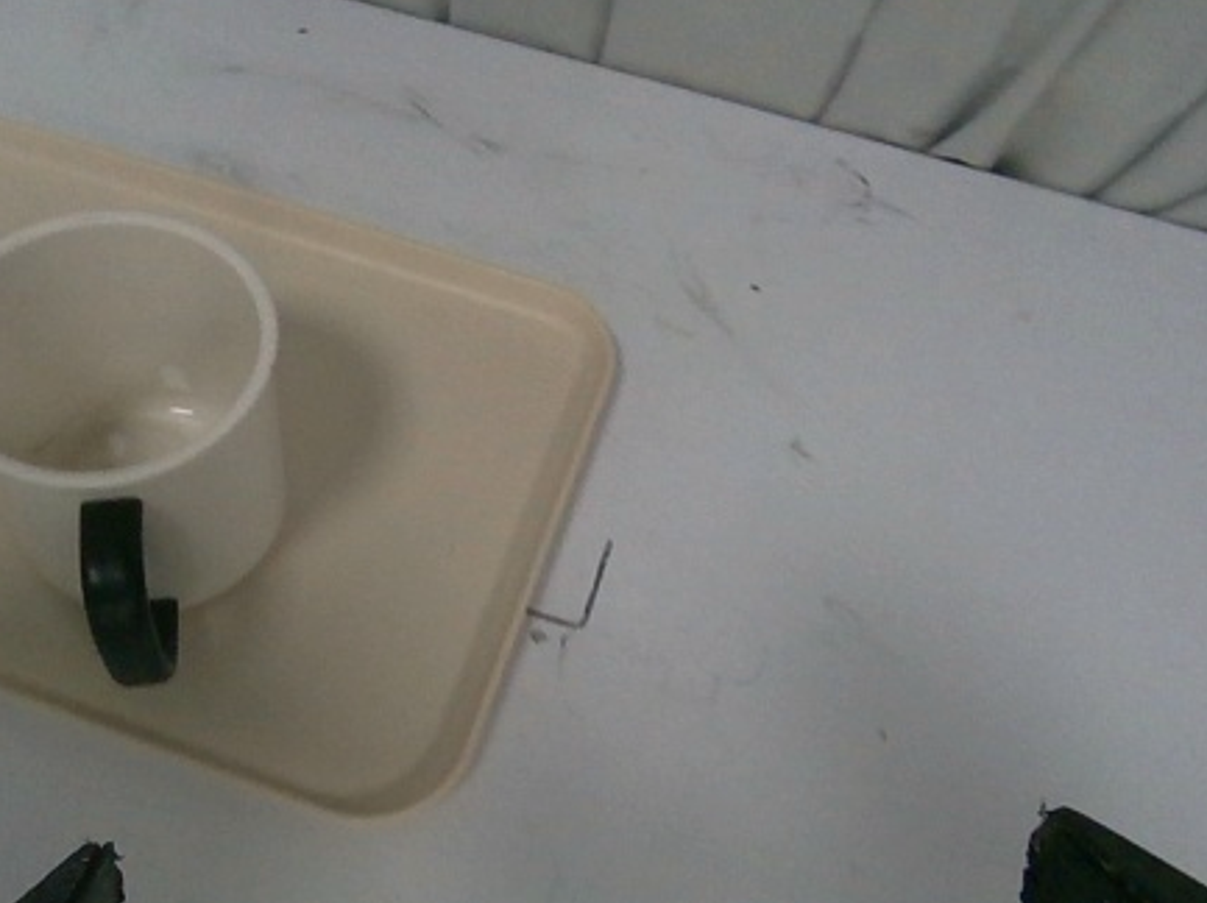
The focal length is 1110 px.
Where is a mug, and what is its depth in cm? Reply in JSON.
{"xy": [98, 349], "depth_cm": 36.2}
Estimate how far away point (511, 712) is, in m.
0.349
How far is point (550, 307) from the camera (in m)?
0.421
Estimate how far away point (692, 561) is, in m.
0.380
